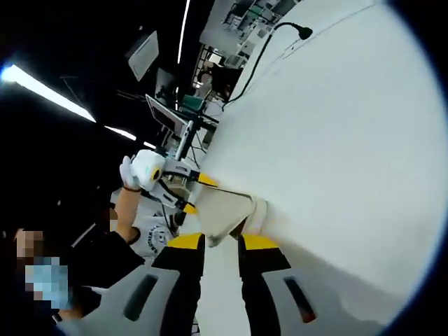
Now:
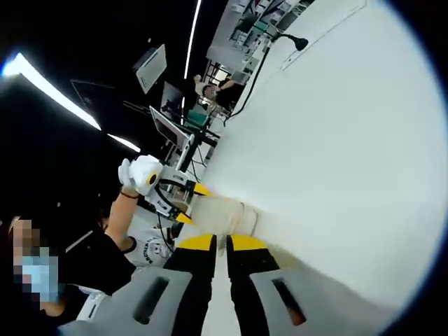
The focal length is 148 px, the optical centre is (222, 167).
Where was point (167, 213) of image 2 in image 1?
[173, 206]
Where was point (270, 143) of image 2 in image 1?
[275, 134]
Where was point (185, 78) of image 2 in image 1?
[178, 63]
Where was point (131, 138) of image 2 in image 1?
[127, 127]
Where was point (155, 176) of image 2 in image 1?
[158, 171]
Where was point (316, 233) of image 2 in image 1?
[325, 228]
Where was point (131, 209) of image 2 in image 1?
[136, 202]
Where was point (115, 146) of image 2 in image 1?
[111, 137]
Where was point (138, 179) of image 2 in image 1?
[141, 176]
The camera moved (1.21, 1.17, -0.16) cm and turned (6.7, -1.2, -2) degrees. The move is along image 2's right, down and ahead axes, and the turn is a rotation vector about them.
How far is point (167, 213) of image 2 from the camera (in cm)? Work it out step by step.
Match in image 1: (173, 206)
Lens distortion: too large to triangulate
Depth ≈ 29.9 cm
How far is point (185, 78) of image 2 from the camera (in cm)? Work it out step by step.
Match in image 1: (178, 63)
Lens distortion: too large to triangulate
Depth ≈ 463.7 cm
